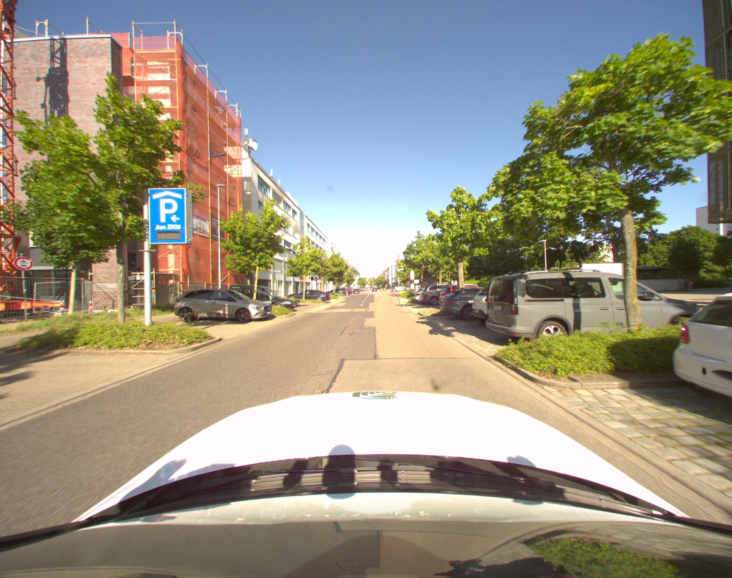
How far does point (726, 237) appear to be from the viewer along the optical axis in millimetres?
30482

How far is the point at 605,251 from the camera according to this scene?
2183cm

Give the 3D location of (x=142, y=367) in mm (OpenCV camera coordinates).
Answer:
(-4686, 1611, 5621)

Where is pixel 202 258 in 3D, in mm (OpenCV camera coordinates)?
(-14201, -2362, 23069)

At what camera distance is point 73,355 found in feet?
20.6

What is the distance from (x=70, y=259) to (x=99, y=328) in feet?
20.5

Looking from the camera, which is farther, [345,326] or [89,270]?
[89,270]

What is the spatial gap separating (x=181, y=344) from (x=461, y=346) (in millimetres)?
7490

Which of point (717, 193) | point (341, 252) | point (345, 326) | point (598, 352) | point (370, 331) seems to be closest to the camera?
point (598, 352)

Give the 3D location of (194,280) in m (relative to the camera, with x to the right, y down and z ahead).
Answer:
(-14.08, -0.54, 21.87)

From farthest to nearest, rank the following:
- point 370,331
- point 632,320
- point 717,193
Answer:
point 717,193
point 370,331
point 632,320

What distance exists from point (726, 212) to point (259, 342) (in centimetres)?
2769

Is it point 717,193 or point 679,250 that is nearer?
point 717,193

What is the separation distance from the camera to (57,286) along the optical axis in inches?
686

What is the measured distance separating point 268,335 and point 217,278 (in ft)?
64.9

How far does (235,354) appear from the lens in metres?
6.53

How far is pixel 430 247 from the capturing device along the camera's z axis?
2798cm

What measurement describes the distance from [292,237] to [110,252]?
42.9m

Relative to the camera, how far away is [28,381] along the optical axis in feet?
15.6

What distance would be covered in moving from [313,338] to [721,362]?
25.3ft

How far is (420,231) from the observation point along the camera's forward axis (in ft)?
125

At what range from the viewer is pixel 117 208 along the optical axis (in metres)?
6.73

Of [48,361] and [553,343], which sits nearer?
[553,343]
